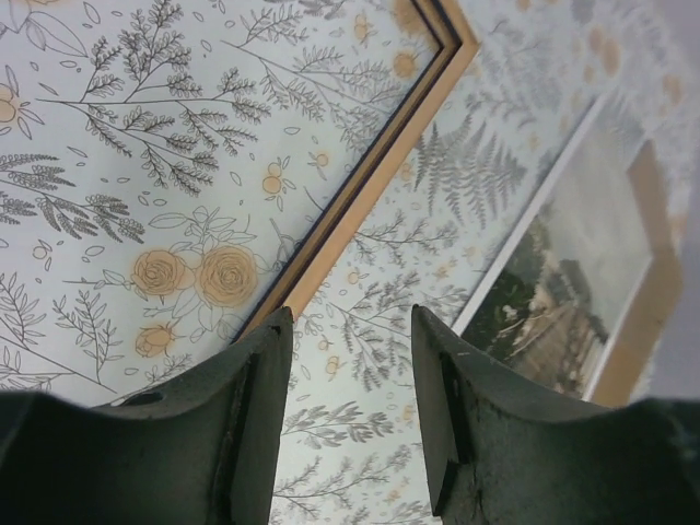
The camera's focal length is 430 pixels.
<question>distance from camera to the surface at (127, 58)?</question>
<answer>It's roughly 0.22 m from the lens.</answer>
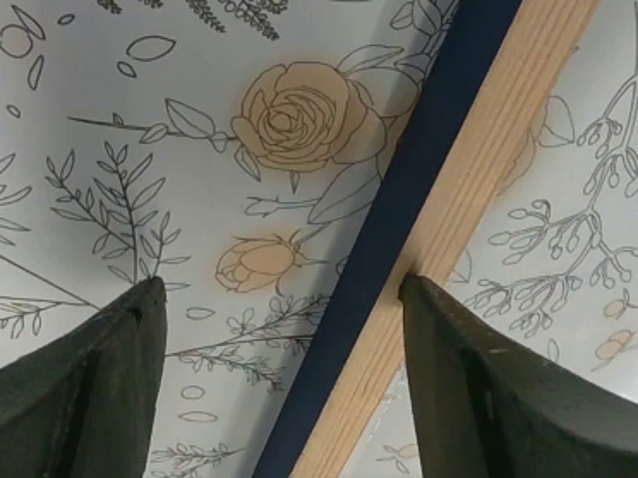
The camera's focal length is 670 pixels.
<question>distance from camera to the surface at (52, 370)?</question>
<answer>It's roughly 0.09 m from the lens.</answer>
